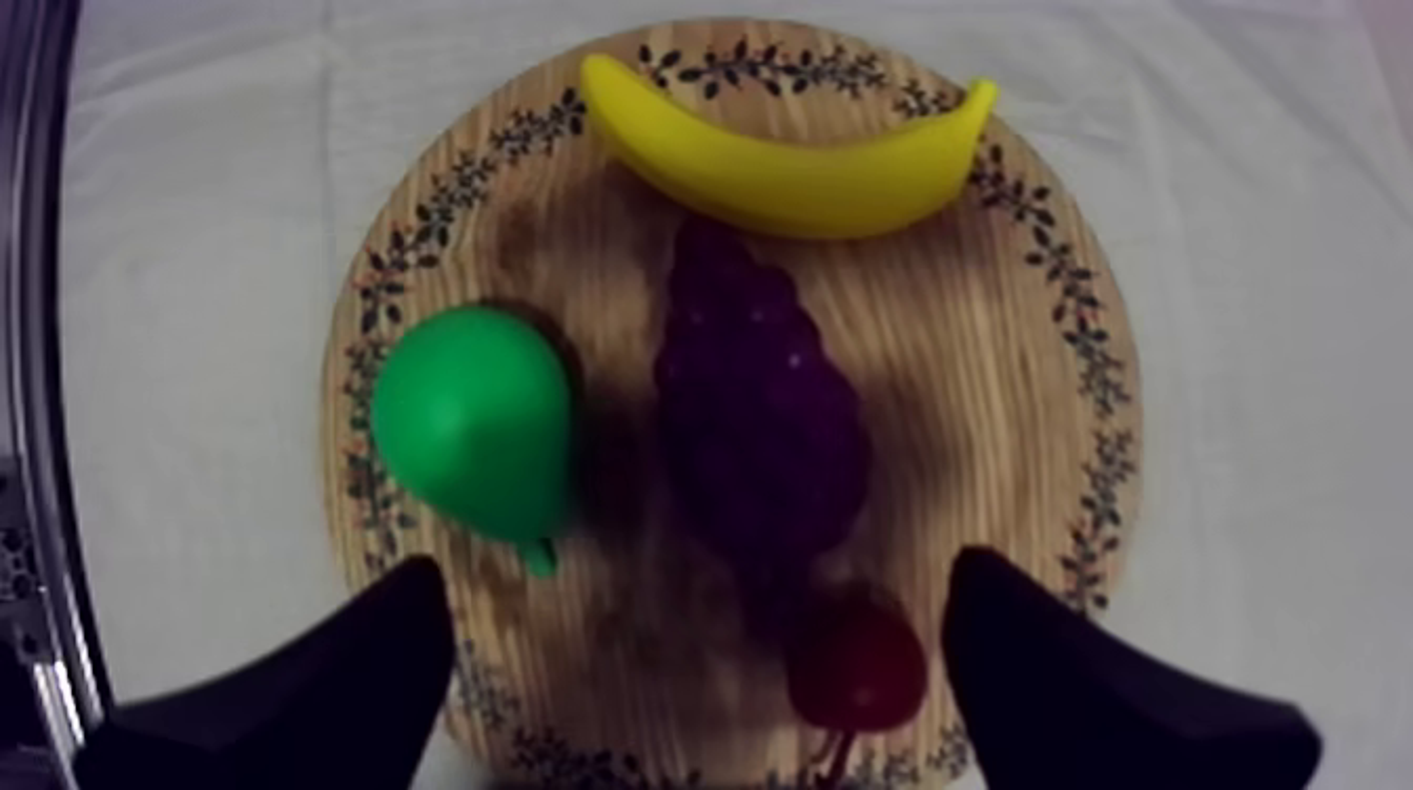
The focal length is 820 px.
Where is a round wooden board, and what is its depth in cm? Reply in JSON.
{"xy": [1073, 295], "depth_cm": 28.5}
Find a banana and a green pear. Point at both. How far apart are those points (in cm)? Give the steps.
Banana: at (791, 156), depth ≈ 25.6 cm
Green pear: at (474, 421), depth ≈ 22.4 cm
Gap across the image ≈ 12.5 cm
Depth gap = 25.6 - 22.4 = 3.2 cm
Distance = √(gap across the image² + depth gap²) = √(12.5² + 3.2²) = 12.9 cm
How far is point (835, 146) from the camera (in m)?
0.261
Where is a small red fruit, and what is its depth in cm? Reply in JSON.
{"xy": [858, 660], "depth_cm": 24.5}
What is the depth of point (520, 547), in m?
0.267
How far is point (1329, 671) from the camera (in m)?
0.300
